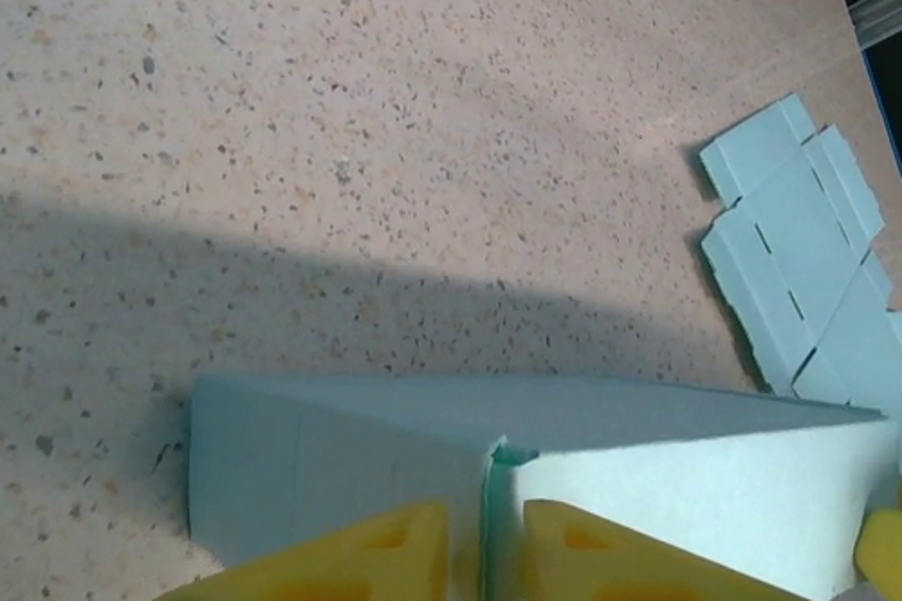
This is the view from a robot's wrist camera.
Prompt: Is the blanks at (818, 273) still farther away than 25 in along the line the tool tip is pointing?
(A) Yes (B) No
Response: B

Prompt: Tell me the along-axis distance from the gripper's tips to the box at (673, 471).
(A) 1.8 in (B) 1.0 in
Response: B

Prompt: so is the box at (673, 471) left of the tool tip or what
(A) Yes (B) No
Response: B

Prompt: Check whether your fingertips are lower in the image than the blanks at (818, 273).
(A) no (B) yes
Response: B

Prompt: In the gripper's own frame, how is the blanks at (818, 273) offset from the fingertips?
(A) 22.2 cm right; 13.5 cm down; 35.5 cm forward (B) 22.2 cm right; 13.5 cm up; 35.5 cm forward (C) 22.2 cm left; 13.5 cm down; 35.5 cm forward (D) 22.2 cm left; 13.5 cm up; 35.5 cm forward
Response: A

